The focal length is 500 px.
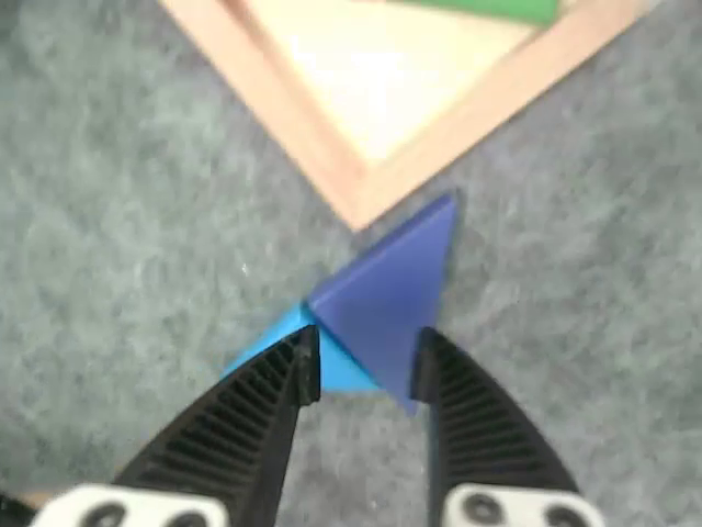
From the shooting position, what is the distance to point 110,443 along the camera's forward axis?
15.7 cm

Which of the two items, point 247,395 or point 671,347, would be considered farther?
point 671,347

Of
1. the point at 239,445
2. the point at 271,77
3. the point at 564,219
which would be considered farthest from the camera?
the point at 564,219

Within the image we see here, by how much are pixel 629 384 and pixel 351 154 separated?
0.109 m

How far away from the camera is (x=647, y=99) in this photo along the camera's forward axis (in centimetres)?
11.8

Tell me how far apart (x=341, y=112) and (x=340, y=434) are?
0.096 meters

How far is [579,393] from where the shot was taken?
15.0cm

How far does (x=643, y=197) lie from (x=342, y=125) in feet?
0.258

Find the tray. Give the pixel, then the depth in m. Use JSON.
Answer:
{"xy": [307, 132], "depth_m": 0.112}

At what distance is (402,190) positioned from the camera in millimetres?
118

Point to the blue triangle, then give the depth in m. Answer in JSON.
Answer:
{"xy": [384, 292], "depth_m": 0.128}

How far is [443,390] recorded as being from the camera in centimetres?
10.2

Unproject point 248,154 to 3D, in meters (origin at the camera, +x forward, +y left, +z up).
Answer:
(0.122, 0.024, 0.025)

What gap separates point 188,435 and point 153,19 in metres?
0.088

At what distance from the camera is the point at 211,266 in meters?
0.134

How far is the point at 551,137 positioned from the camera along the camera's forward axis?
12.1cm

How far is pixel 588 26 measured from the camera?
10.6cm

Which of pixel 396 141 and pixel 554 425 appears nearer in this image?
pixel 396 141

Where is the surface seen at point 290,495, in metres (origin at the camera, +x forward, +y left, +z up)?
(0.164, 0.018, -0.078)
